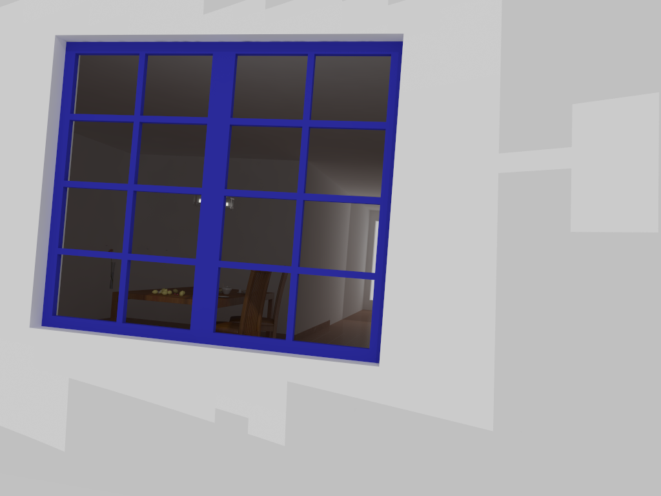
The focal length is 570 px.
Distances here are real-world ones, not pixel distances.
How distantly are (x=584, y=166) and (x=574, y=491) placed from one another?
1.29 meters

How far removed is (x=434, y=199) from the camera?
2.41 meters

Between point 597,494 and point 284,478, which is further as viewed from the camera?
point 284,478

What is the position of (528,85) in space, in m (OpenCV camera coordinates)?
(0.81, -0.67, 2.35)

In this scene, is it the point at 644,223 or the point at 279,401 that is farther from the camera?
the point at 279,401

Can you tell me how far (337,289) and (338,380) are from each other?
8348 mm

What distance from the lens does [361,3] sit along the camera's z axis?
2.51 meters

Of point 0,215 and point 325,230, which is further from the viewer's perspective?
point 325,230

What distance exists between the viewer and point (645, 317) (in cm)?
223

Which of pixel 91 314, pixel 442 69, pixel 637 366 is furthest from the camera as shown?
pixel 91 314

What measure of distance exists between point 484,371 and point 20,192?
2.33 meters

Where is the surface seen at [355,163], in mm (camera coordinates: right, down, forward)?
(348, -1151, 7822)

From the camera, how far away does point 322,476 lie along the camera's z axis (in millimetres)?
2460

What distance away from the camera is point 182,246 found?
8221 millimetres

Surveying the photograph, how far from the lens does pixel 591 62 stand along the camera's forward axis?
2310 mm

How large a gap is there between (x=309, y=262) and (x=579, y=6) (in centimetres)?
632

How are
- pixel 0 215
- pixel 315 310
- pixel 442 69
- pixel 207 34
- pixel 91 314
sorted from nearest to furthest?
pixel 442 69, pixel 207 34, pixel 0 215, pixel 91 314, pixel 315 310

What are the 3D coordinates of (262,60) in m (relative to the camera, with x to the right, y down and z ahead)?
(-0.47, -1.31, 3.98)

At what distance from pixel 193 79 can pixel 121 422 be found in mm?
2868

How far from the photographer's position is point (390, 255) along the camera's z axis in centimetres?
244

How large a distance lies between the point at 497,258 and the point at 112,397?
1849mm

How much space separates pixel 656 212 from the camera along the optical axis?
2242mm

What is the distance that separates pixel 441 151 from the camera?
2.41 metres
